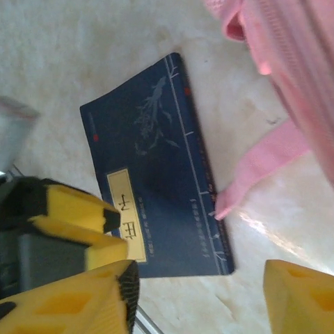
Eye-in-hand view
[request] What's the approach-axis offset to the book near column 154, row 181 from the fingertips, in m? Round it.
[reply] It's 0.15 metres.
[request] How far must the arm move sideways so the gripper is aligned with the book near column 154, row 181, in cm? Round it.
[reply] Something like 4 centimetres left.
